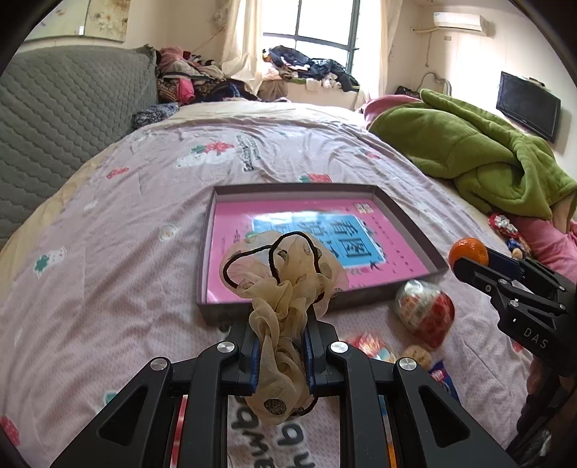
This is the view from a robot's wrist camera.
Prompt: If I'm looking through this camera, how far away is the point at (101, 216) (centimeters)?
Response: roughly 29.7 centimetres

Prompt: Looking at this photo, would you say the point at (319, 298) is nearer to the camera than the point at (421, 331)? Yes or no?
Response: yes

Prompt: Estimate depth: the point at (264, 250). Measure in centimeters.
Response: roughly 12.0 centimetres

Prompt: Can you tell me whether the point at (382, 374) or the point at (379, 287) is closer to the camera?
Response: the point at (382, 374)

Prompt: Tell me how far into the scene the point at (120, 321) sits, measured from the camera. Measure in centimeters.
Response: roughly 18.2 centimetres

